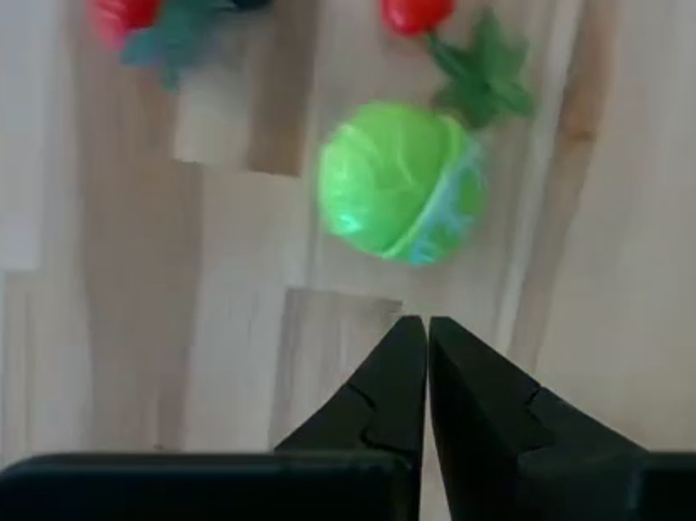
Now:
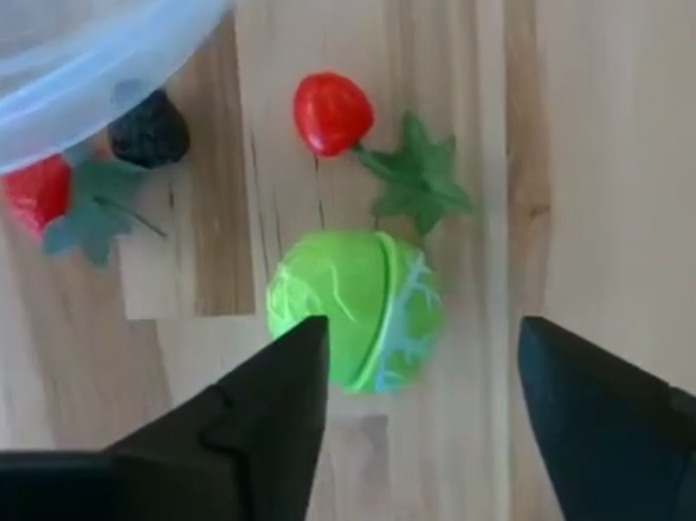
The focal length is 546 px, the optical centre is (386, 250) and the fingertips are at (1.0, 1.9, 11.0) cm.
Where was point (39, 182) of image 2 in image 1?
out of view
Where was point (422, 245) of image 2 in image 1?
[476, 137]
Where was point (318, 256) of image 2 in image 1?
[387, 119]
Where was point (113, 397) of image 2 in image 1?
[147, 238]
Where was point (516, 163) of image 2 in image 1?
[573, 87]
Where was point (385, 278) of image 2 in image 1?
[442, 153]
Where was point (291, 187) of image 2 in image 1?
[359, 62]
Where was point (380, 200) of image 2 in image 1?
[441, 92]
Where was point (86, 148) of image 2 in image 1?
out of view
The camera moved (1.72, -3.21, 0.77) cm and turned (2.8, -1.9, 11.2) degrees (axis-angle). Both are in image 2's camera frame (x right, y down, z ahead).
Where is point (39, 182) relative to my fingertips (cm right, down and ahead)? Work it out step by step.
Match in image 1: out of view, so can't triangulate
Depth ≈ 15.0 cm
Right of the camera = (x − centre x) × depth / focal length = (39 − 386) × 15.0 / 546 = -9.5 cm
Down from the camera = (y − centre y) × depth / focal length = (182 − 250) × 15.0 / 546 = -1.9 cm
Offset = (right, down, depth) − fingertips = (-9.5, -1.9, 15.0) − (1.0, 1.9, 11.0) = (-10.5, -3.8, 4.0) cm
Between the fingers? no
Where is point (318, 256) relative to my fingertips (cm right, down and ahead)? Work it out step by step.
Match in image 1: (387, 119)
Lens distortion: small
Without the rotation = (387, 119) rotated by (-2.8, 1.9, -11.2) degrees = (382, 147)
Shift in y = 147 − 256 = -109 px
Pixels from centre = 147 − 250 = -103 px
Depth = (focal length × move down − pixels from centre × move ahead) / shift = (546 × (-3.21) − (-103) × 0.77) / (-109) = (-1752.66 − (-79.31)) / (-109) = -1673.35 / (-109) = 15.4 cm
Right of the camera = (x − centre x) × depth / focal length = (318 − 386) × 15.4 / 546 = -1.9 cm
Down from the camera = (y − centre y) × depth / focal length = (256 − 250) × 15.4 / 546 = 0.2 cm
Offset = (right, down, depth) − fingertips = (-1.9, 0.2, 15.4) − (1.0, 1.9, 11.0) = (-2.9, -1.7, 4.4) cm
Between the fingers? no
